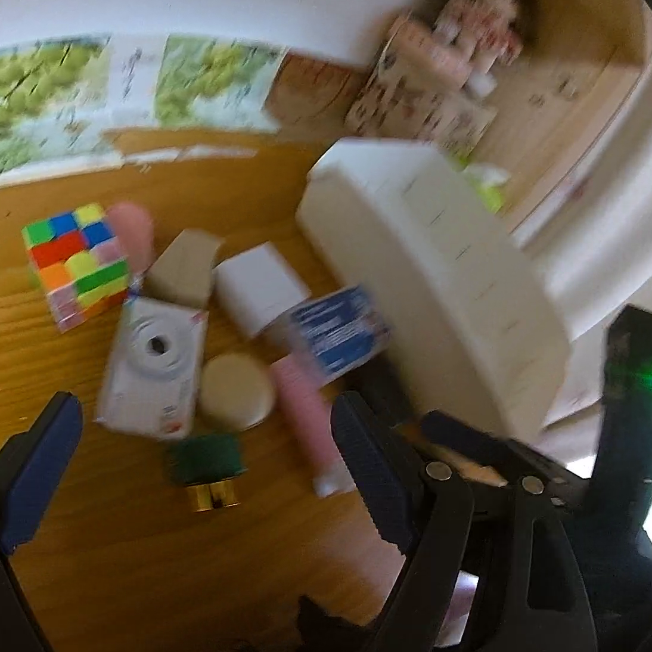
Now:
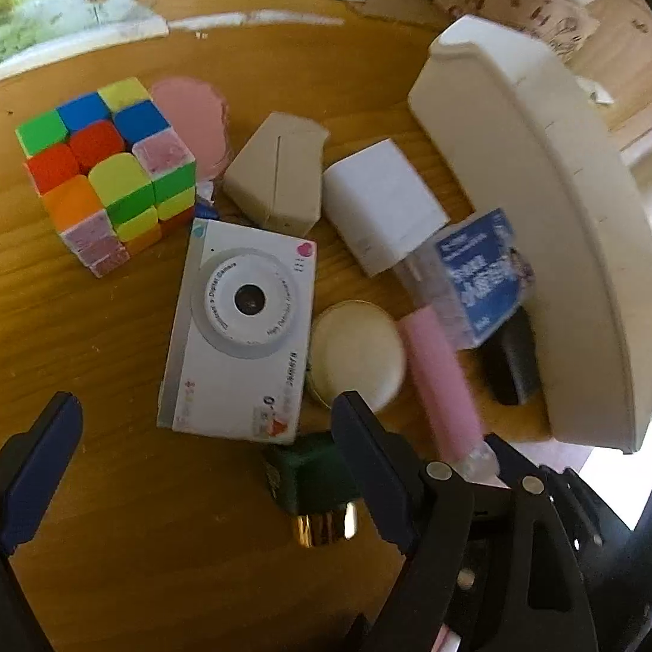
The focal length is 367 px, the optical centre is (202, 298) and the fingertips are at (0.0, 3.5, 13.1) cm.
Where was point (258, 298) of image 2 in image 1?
[164, 345]
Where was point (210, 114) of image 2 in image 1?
[143, 230]
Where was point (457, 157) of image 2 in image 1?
[330, 251]
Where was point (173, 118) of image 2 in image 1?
[118, 232]
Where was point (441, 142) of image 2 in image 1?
[319, 242]
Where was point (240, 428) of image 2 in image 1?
[148, 427]
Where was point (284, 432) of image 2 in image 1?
[177, 431]
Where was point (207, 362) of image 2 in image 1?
[129, 382]
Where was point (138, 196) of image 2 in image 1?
[93, 277]
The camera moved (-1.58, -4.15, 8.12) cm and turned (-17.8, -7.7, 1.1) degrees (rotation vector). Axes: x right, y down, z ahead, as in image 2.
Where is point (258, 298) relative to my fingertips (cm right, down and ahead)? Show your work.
Match in image 1: (164, 345)
Lens distortion: small
Without the rotation = (164, 345) rotated by (17.8, 7.7, -1.1) degrees = (214, 230)
Parallax in y = 230 - 298 = -68 px
Pixels from centre = 230 - 298 = -68 px
Depth = (focal length × move down - pixels from centre × move ahead) / parallax = (367 × (-4.15) - (-68) × 8.12) / (-68) = (-1523.05 - (-552.16)) / (-68) = -970.89 / (-68) = 14.3 cm
Right of the camera = (x - centre x) × depth / focal length = (258 - 202) × 14.3 / 367 = 2.2 cm
Down from the camera = (y - centre y) × depth / focal length = (298 - 298) × 14.3 / 367 = 0.0 cm
From the fingertips = (right, down, depth) - fingertips = (2.2, 0.0, 14.3) - (0.0, 3.5, 13.1) = (2.2, -3.5, 1.2) cm
Between the fingers? no
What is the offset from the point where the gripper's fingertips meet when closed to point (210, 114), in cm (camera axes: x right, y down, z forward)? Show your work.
Match in image 1: (143, 230)
Lens distortion: too large to triangulate
Estimated depth ≈ 17.2 cm
Right of the camera ≈ 0.4 cm
Down from the camera ≈ -9.5 cm
From the fingertips = (right, down, depth) - fingertips = (0.4, -9.5, 17.2) - (0.0, 3.5, 13.1) = (0.4, -13.0, 4.1) cm
Between the fingers? no
